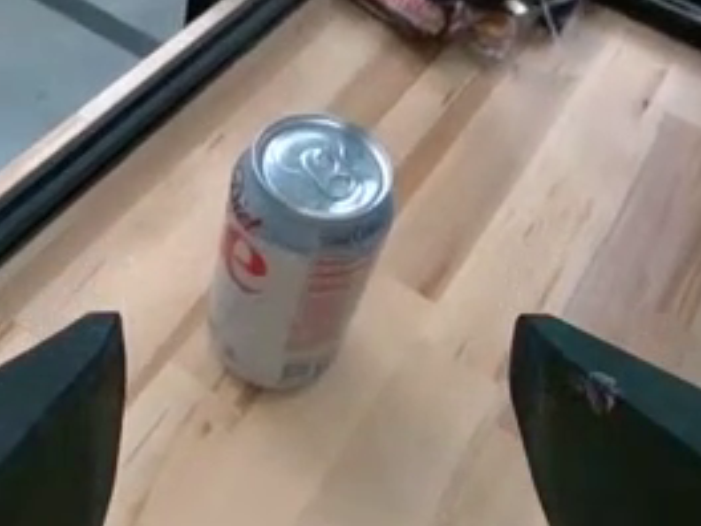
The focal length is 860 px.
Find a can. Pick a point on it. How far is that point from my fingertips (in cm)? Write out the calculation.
Where the fingertips would meet: pixel (329, 360), depth ≈ 11.0 cm
Can: pixel (311, 203), depth ≈ 31.6 cm
Ahead = object depth − fingertip depth = 31.6 − 11.0 = 20.6 cm
Right of the fingertips ≈ 1.3 cm
Down from the fingertips ≈ -2.1 cm
Distance = √(ahead² + right² + down²) = √(20.6² + 1.3² + (-2.1)²) = 20.7 cm
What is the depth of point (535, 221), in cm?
49.6
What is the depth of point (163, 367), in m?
0.402
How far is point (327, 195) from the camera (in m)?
0.319
